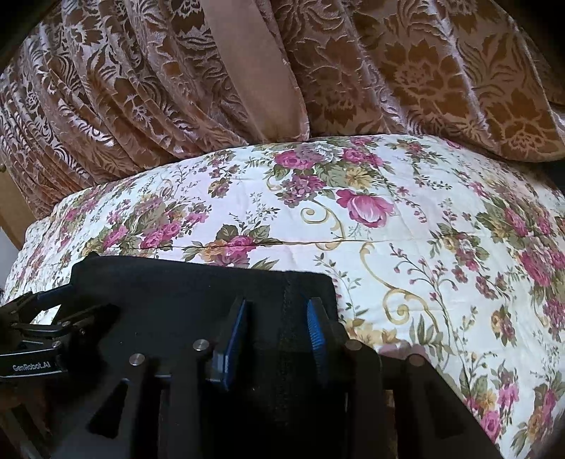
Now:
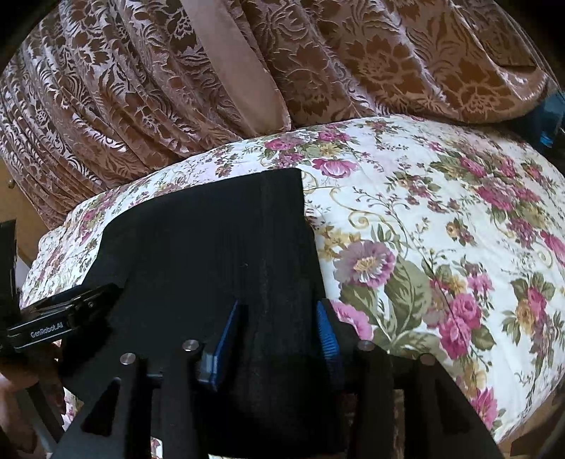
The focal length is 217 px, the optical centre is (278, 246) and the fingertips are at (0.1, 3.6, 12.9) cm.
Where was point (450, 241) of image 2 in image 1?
[493, 340]
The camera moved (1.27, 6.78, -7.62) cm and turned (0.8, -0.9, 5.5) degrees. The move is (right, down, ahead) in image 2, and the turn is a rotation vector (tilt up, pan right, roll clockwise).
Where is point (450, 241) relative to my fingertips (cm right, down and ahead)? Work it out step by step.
Same point in image 1: (493, 340)
Lens distortion: too large to triangulate
Estimated depth ≈ 17.1 cm
Right of the camera ≈ 17.7 cm
Down from the camera ≈ -0.5 cm
From the fingertips = (right, down, depth) - fingertips = (17.7, -0.5, 17.1) - (0.1, 3.6, 12.9) = (17.6, -4.1, 4.2) cm
Would closing now pinch that exact spot? no
